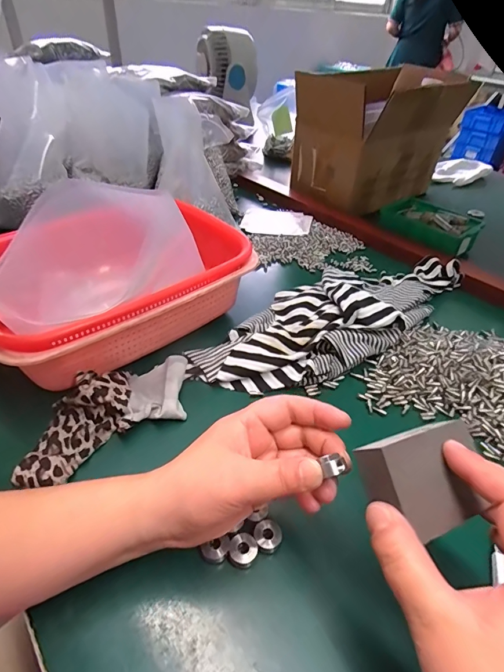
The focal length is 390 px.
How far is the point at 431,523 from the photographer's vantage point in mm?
199

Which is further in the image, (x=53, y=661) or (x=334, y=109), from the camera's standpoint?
(x=334, y=109)

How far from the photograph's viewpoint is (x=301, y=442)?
0.865 feet

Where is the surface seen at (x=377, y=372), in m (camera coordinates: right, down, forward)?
(0.137, 0.039, 0.424)

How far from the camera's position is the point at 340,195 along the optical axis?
69.7cm

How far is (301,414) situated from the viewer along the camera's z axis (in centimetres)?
26.0

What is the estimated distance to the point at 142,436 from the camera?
351 mm

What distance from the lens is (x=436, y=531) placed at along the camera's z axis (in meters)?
0.20

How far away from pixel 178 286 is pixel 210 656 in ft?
0.94

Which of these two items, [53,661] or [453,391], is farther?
[453,391]

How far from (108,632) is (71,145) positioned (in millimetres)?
657

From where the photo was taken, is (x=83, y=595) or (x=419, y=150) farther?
(x=419, y=150)

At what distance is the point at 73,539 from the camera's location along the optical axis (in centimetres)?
23.0

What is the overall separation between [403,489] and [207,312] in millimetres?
295

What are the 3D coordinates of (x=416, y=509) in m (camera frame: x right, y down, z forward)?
(0.083, 0.088, 0.198)

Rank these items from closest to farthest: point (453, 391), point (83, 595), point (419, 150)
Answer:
point (83, 595) → point (453, 391) → point (419, 150)

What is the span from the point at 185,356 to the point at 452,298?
1.445 ft

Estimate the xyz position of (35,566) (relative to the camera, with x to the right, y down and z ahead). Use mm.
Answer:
(-124, 132, 224)

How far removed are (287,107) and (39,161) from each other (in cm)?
64.2

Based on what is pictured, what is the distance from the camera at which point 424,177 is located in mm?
822

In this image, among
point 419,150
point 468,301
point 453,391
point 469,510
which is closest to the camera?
point 469,510

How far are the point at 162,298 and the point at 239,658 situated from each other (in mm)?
280

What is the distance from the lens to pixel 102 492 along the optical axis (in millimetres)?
244
